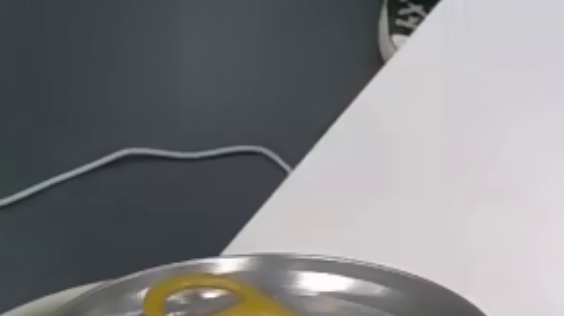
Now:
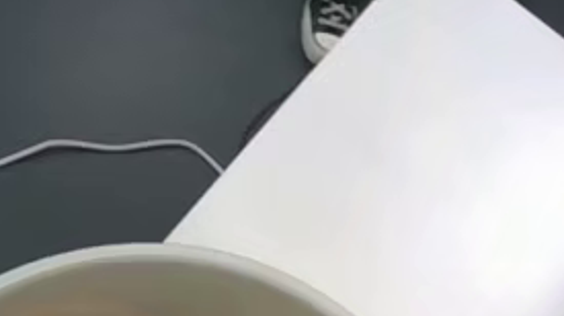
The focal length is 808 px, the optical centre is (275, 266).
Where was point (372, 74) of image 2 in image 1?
[438, 77]
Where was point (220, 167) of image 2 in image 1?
[294, 172]
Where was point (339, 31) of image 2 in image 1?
[411, 31]
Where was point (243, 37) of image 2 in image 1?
[318, 40]
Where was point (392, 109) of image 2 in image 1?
[460, 113]
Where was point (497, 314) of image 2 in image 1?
out of view
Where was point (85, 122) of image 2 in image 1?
[159, 129]
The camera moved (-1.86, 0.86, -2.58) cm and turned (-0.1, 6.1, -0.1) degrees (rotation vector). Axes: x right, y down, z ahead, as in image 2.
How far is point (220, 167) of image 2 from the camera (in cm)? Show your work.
Match in image 1: (294, 172)
Lens distortion: small
Without the rotation = (294, 172) rotated by (0.1, -6.1, 0.1) degrees = (208, 170)
Parallax in x = 208 - 220 = -12 px
Pixels from centre = 208 - 275 = -67 px
Depth = (focal length * move right - pixels from centre * move ahead) / parallax = (808 * (-1.86) - (-67) * (-2.58)) / (-12) = (-1502.88 - 172.86) / (-12) = -1675.74 / (-12) = 139.6 cm
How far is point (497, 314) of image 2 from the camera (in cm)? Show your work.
Match in image 1: out of view, so can't triangulate
Depth by eye: about 57.2 cm
